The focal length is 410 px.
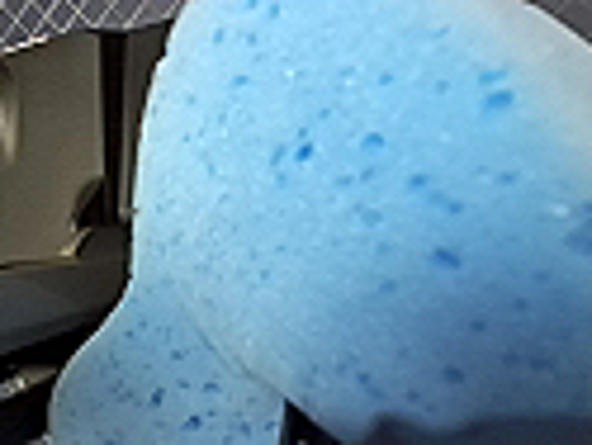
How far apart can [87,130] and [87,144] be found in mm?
17

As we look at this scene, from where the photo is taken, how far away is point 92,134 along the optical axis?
46.4cm

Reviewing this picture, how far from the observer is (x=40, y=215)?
0.472m

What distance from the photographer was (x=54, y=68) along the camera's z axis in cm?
48.1

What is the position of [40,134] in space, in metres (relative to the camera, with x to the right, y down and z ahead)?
(-0.313, -0.107, 0.480)

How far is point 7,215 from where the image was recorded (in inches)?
19.02

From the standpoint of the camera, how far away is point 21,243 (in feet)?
1.559

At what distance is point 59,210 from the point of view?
1.528 ft

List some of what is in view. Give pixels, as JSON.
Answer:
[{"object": "sponge", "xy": [371, 215]}]

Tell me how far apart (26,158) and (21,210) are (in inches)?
2.55

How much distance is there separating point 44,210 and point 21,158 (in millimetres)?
77

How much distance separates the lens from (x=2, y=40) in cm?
79.9

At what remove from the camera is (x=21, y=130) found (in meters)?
0.485

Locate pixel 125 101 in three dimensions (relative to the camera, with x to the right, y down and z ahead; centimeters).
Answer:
(-21.2, -15.0, 49.7)

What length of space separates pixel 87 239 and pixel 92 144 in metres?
0.145
